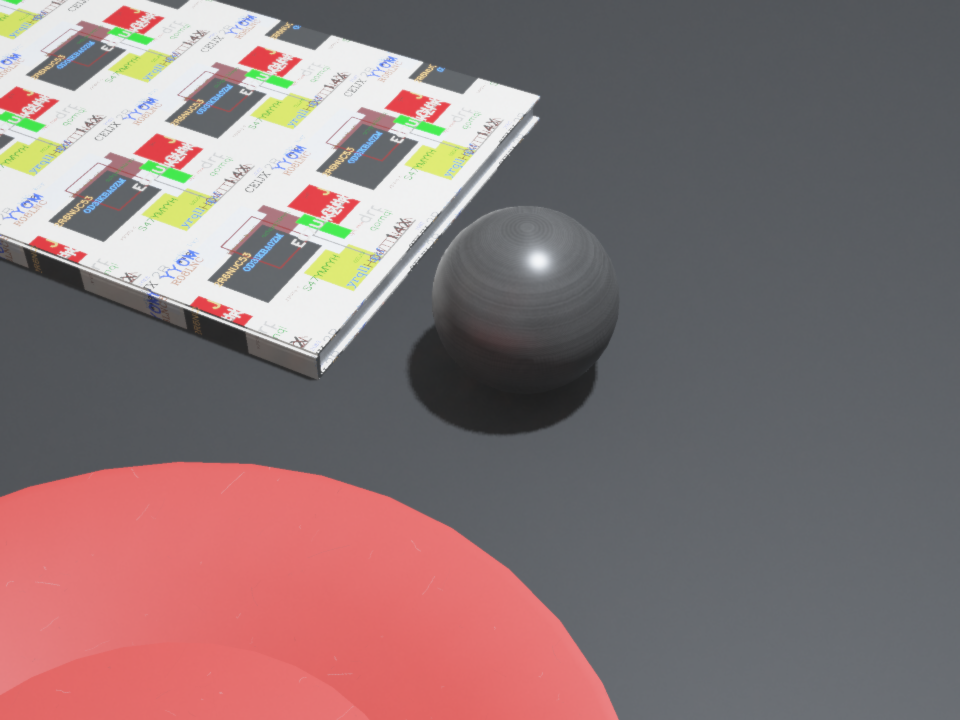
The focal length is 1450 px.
the spot at [263, 64] rearward offset from the ball near [525, 299]:
152 millimetres
the spot at [366, 539] depth from viewpoint:
390 millimetres
farther from viewpoint the spot at [797, 381] vs the spot at [321, 552]:
the spot at [797, 381]
